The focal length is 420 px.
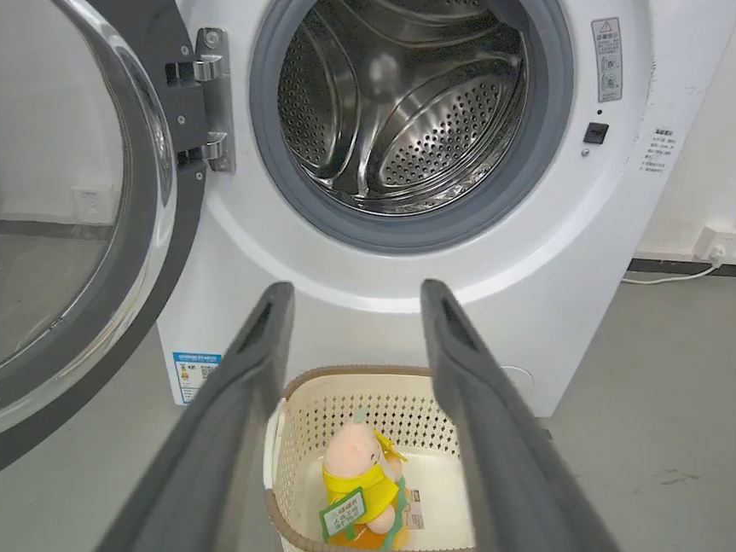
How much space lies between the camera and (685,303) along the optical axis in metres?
1.069

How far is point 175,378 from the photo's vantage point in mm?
604

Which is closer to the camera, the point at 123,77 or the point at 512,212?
the point at 123,77

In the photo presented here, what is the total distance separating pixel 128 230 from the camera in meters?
0.334

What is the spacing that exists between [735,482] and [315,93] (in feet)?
3.135

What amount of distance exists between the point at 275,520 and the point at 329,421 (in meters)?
0.214

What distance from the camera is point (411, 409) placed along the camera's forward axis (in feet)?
1.990

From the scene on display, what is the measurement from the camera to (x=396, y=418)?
61.2 cm

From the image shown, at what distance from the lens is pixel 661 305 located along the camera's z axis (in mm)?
1054

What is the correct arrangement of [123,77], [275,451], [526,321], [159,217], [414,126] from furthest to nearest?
[414,126]
[526,321]
[275,451]
[159,217]
[123,77]

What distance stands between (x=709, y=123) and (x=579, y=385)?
28.58 inches

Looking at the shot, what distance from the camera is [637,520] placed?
58.0 centimetres

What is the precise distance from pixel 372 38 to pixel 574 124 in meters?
0.427

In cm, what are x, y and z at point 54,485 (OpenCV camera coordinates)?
(-42.8, 28.5, 55.0)

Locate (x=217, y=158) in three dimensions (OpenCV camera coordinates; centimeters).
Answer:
(-15.7, -12.2, 42.7)

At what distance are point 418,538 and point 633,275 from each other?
0.992m

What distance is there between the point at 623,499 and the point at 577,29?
0.636 m

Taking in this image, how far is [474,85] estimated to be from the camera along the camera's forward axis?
74.4 cm

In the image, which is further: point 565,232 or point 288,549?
point 565,232

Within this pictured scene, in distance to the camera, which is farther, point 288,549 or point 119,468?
point 119,468

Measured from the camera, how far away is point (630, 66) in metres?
0.412

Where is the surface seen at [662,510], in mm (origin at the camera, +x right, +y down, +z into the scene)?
(430, 344, 594)

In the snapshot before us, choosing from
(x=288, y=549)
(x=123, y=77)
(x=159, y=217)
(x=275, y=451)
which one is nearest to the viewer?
(x=123, y=77)
